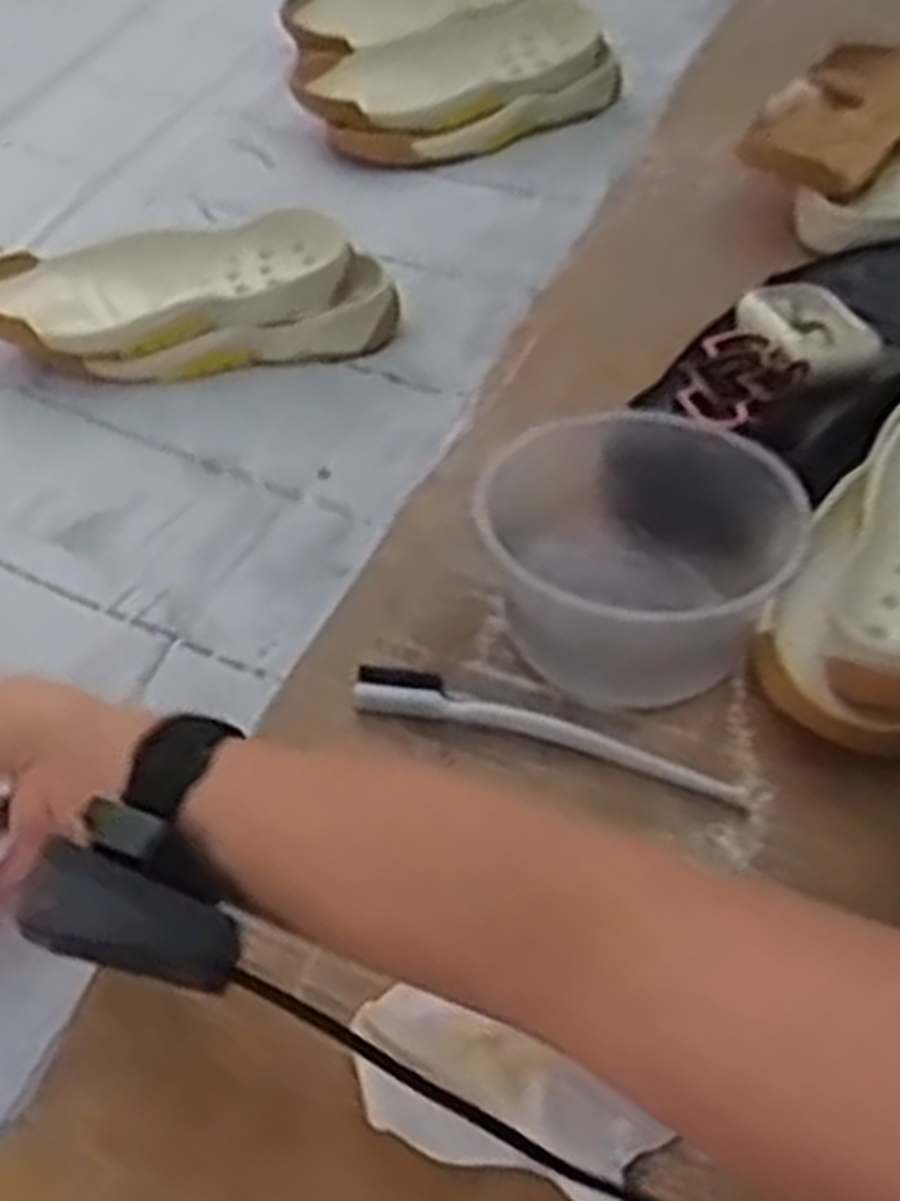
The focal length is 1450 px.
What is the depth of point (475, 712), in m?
0.620
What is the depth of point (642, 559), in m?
0.602
